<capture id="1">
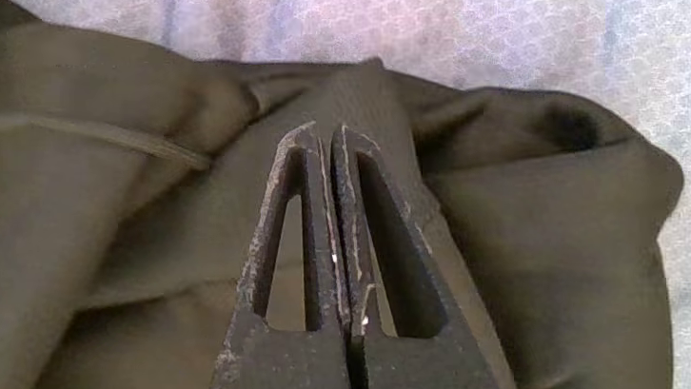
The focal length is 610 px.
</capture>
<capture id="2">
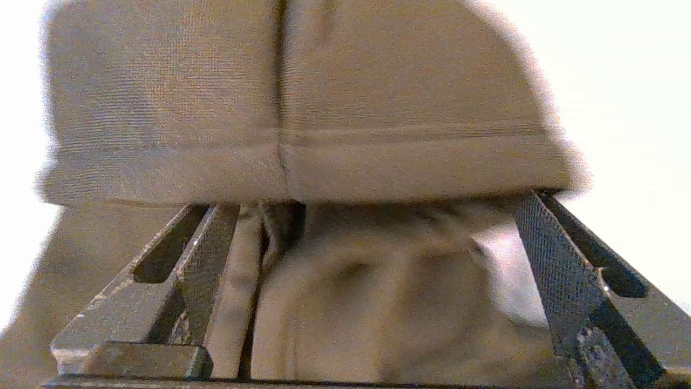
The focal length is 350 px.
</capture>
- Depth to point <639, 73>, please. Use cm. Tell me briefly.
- I'd estimate 19.0 cm.
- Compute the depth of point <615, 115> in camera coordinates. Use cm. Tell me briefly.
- It's 19.0 cm away.
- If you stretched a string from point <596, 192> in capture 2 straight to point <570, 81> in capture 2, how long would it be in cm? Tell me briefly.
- About 6.3 cm, straight-line.
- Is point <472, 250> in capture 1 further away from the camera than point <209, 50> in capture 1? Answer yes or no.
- No.
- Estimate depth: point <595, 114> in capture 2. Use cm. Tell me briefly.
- Roughly 19.1 cm from the viewpoint.
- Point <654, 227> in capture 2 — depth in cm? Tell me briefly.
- Its depth is about 18.7 cm.
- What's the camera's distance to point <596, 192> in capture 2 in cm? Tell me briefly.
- 18.9 cm.
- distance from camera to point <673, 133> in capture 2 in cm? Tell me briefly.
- That's 18.9 cm.
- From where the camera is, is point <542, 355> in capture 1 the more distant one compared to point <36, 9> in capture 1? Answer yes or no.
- No.
